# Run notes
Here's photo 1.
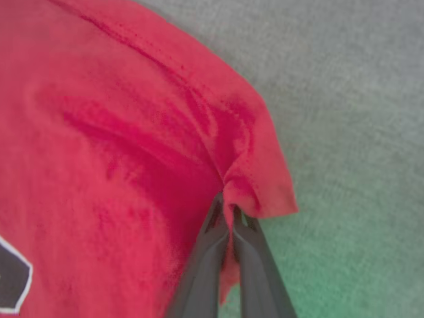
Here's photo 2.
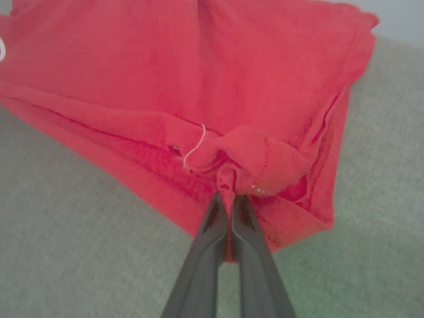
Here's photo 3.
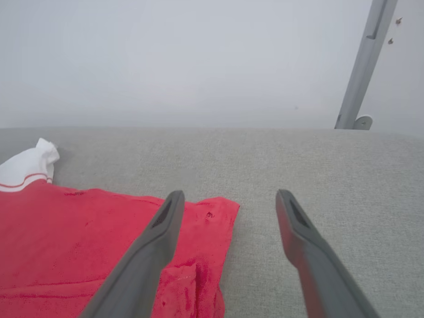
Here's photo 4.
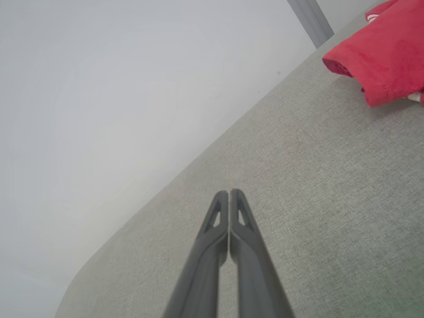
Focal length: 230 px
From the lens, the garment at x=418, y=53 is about 175 millimeters away.
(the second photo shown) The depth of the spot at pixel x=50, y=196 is 195 millimeters.
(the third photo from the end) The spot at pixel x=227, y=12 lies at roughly 196 millimeters from the camera.
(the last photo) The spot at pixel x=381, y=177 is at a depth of 170 millimeters.
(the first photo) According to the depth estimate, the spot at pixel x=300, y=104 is 112 millimeters from the camera.
